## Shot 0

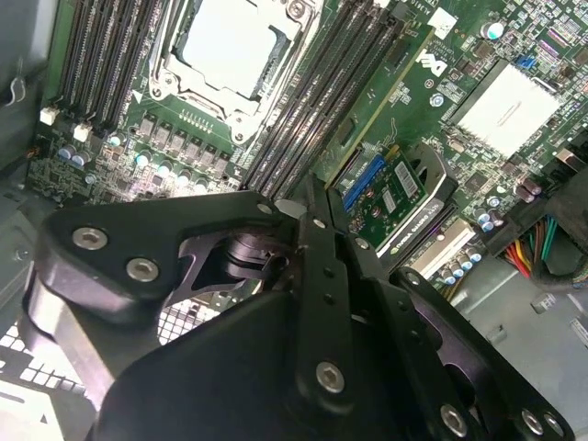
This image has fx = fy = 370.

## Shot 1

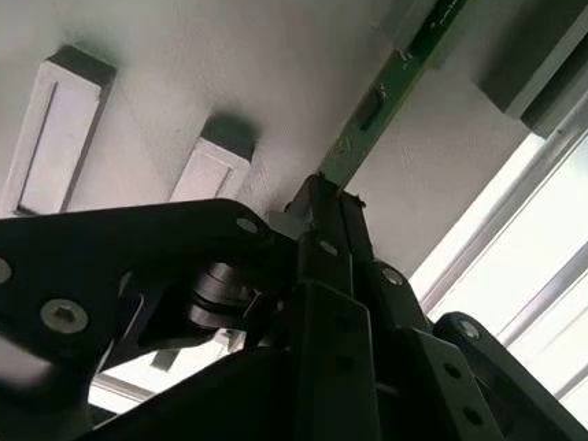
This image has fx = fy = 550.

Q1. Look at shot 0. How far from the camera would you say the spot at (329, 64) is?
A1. about 209mm

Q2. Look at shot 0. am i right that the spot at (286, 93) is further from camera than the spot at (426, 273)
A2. no

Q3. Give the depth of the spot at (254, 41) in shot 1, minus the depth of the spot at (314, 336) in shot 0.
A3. 85mm

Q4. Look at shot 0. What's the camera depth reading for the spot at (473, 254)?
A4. about 273mm

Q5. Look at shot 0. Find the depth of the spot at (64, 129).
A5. about 219mm

